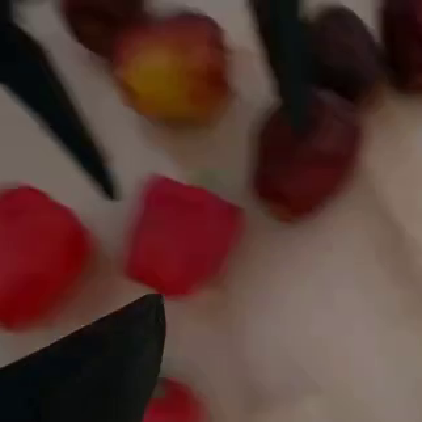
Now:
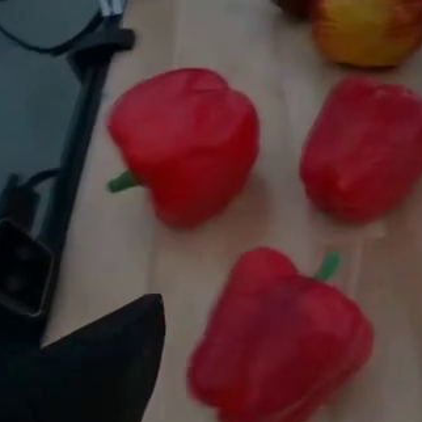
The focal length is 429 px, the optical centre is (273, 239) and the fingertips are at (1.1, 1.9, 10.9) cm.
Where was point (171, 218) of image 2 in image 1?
[20, 324]
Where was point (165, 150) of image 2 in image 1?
out of view
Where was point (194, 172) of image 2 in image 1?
[30, 295]
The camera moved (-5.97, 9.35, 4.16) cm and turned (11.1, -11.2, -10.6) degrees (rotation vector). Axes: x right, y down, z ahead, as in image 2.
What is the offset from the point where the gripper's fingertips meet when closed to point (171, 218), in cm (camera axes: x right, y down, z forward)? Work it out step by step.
In image 1: (20, 324)
Lens distortion: small
With the camera's turn undone = (20, 324) rotated by (-11.1, 11.2, 10.6) degrees = (96, 363)
Parallax in y = 363 − 218 = 145 px
Pixels from centre = 363 − 239 = 124 px
Depth = (focal length × move down − pixels from centre × move ahead) ÷ parallax = (429 × 9.35 − 124 × 4.16) ÷ 145 = (4011.15 − 515.84) ÷ 145 = 3495.31 ÷ 145 = 24.1 cm
Right of the camera = (x − centre x) × depth ÷ focal length = (171 − 273) × 24.1 ÷ 429 = -5.7 cm
Down from the camera = (y − centre y) × depth ÷ focal length = (218 − 239) × 24.1 ÷ 429 = -1.2 cm
Offset = (right, down, depth) − fingertips = (-5.7, -1.2, 24.1) − (1.1, 1.9, 10.9) = (-6.8, -3.1, 13.2) cm
Would the fingertips close on that exact spot? no
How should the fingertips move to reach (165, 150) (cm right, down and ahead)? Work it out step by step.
In image 1: out of view, so can't triangulate
Estimated depth ≈ 20.5 cm
Right of the camera = (x − centre x) × depth ÷ focal length = (165 − 273) × 20.5 ÷ 429 = -5.2 cm
Down from the camera = (y − centre y) × depth ÷ focal length = (150 − 239) × 20.5 ÷ 429 = -4.3 cm
Offset = (right, down, depth) − fingertips = (-5.2, -4.3, 20.5) − (1.1, 1.9, 10.9) = (-6.3, -6.2, 9.6) cm
Would the fingertips close on that exact spot? no
